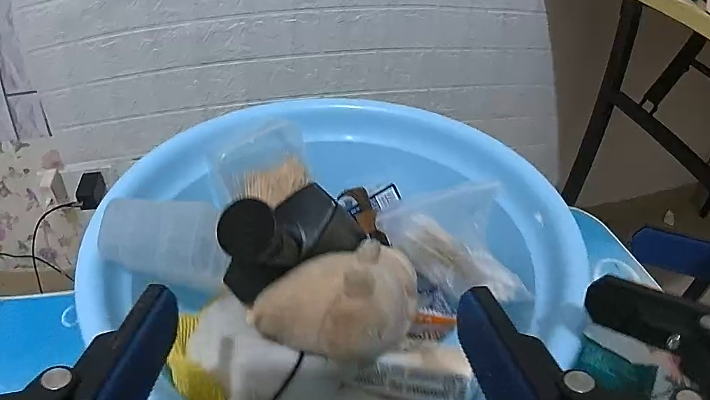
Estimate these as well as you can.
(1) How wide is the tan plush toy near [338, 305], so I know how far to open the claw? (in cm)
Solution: 4.2
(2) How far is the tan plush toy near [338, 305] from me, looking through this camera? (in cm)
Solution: 15.0
